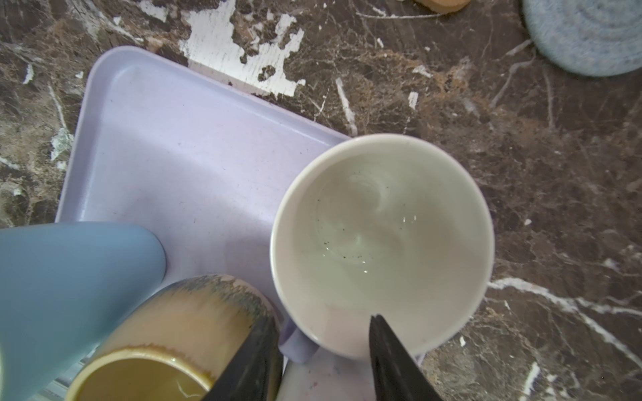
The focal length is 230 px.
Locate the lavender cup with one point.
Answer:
(382, 243)

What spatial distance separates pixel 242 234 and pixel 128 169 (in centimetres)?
10.7

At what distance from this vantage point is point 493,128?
0.165 metres

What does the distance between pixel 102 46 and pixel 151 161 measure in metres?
0.094

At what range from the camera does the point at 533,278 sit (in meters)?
0.173

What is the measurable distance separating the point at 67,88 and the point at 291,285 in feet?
0.813

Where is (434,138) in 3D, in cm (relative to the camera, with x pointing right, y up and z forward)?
(8.7, 4.3, 16.9)

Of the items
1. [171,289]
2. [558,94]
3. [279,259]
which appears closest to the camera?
[279,259]

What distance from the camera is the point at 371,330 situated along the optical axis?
0.089 m

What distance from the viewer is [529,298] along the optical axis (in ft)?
0.572

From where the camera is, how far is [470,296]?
0.283ft

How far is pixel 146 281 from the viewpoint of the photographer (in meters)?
0.168

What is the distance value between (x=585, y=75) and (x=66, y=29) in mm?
391

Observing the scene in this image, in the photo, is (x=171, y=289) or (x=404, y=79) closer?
(x=171, y=289)

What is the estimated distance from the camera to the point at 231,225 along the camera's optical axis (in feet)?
0.603

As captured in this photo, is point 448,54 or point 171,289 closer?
point 171,289

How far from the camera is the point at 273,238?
88 millimetres

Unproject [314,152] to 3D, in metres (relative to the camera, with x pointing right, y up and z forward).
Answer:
(-0.003, 0.034, 0.172)
